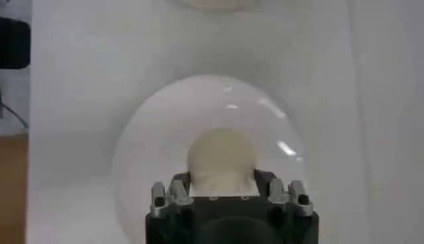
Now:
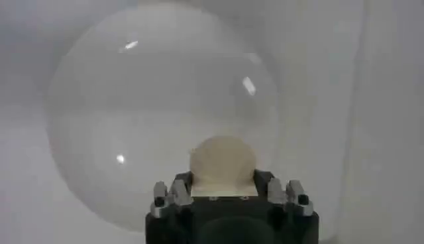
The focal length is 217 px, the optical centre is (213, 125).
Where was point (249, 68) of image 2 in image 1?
[272, 117]
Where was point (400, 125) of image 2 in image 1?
[410, 149]
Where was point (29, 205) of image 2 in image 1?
out of view
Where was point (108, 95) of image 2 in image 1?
[159, 154]
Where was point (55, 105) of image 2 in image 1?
[117, 167]
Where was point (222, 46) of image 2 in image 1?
[248, 102]
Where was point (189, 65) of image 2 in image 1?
[223, 120]
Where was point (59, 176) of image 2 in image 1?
[120, 231]
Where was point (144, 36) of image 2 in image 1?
[185, 102]
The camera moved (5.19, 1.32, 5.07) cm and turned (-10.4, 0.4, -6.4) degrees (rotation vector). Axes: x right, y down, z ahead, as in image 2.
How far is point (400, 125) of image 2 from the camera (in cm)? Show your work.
In image 1: (410, 149)
Lens distortion: small
Without the rotation = (410, 149) rotated by (10.4, -0.4, 6.4) degrees = (403, 131)
Shift in y = 131 - 125 = 6 px, too small to triangulate
Estimated depth ≈ 41.9 cm
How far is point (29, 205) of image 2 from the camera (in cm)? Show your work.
In image 1: out of view, so can't triangulate
Estimated depth ≈ 27.8 cm
